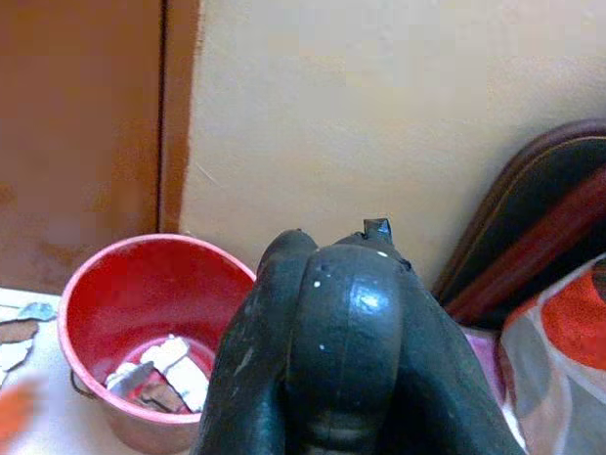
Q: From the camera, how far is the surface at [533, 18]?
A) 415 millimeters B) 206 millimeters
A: A
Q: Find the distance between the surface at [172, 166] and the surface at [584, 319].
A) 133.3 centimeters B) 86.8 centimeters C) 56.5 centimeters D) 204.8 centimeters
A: C
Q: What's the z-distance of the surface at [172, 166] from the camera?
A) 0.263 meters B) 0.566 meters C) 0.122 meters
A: B
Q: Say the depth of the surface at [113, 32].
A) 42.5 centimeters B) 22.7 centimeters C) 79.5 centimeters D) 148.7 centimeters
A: A
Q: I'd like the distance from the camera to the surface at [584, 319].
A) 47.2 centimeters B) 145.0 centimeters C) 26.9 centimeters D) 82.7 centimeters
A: A
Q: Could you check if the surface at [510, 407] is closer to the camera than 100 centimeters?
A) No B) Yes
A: B
